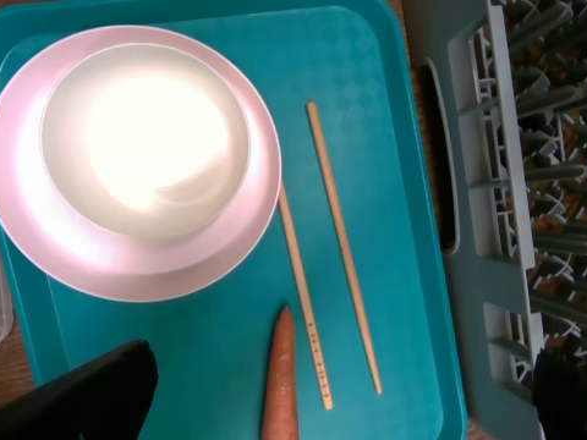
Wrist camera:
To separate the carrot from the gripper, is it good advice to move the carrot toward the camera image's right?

no

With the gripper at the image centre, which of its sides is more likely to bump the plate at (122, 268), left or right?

left

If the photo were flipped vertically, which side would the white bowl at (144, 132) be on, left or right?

left

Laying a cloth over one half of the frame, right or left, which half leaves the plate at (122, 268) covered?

left

